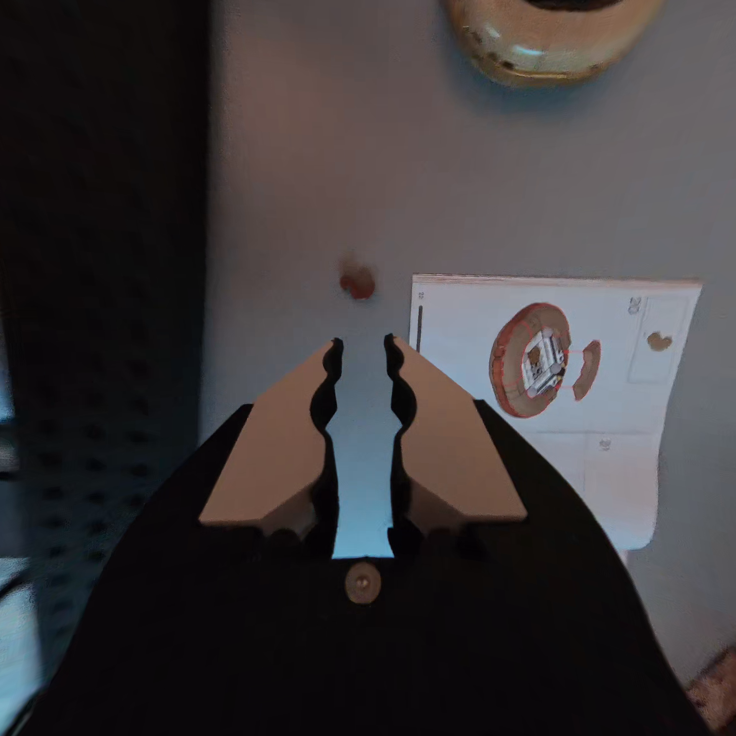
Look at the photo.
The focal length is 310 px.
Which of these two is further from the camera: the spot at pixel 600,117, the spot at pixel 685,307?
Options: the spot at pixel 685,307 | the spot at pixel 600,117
the spot at pixel 685,307

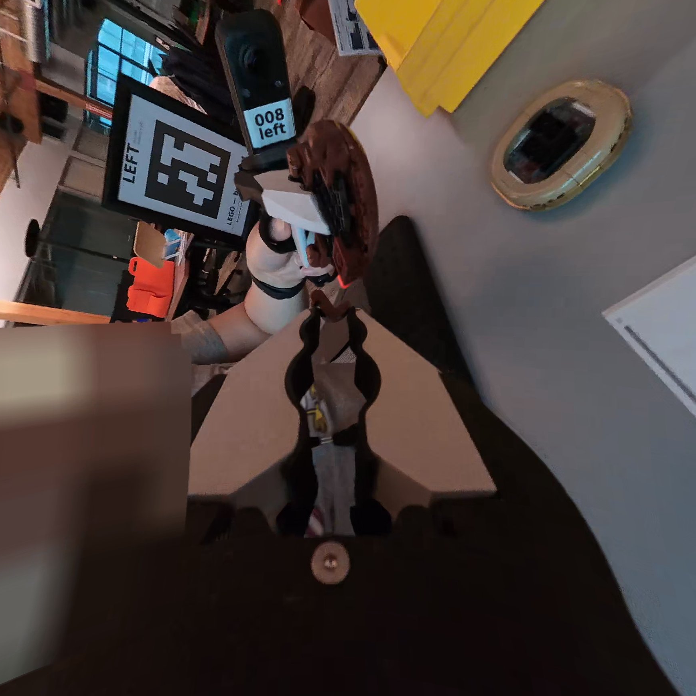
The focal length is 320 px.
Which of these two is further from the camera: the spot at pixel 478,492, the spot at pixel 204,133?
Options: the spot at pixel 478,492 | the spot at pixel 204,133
the spot at pixel 204,133

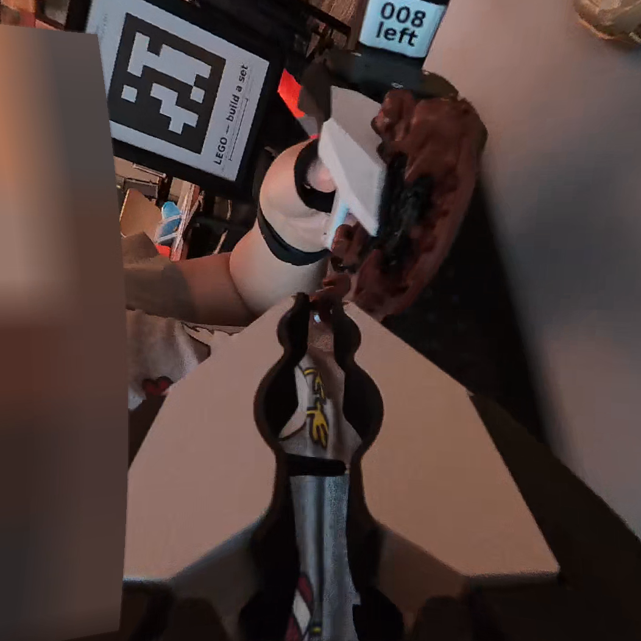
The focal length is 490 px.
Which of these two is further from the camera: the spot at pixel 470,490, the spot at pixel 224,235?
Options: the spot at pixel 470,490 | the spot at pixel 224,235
the spot at pixel 224,235

